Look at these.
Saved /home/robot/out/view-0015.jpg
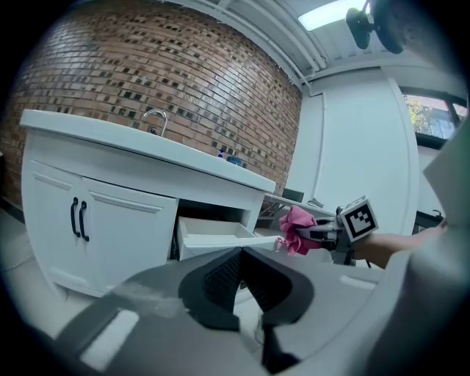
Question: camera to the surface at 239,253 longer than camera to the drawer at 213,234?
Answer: No.

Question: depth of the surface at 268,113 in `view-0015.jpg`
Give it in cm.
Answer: 99.6cm.

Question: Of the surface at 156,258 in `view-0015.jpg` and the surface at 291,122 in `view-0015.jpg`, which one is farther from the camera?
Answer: The surface at 291,122 in `view-0015.jpg`.

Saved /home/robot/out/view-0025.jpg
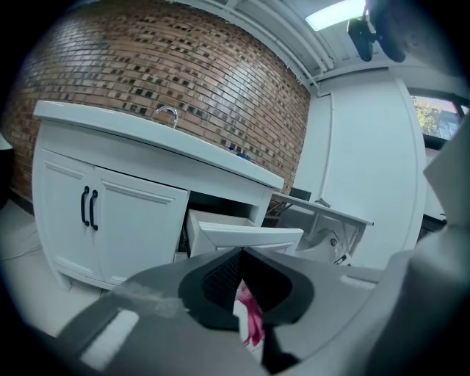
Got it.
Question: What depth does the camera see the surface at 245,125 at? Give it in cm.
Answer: 85.8cm.

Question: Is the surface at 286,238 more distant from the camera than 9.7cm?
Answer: Yes.

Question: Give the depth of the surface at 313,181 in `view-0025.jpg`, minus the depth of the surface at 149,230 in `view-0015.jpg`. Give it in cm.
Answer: 86.1cm.

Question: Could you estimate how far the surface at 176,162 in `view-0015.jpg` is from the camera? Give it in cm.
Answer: 24.7cm.

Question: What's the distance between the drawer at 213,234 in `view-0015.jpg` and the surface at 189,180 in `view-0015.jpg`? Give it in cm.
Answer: 24.0cm.

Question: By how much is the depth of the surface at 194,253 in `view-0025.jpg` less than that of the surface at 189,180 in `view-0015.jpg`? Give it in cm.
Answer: 16.6cm.

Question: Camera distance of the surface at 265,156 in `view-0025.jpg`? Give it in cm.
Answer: 102.3cm.

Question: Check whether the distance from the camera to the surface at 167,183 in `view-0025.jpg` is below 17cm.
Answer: No.

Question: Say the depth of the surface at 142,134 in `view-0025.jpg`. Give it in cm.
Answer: 19.5cm.

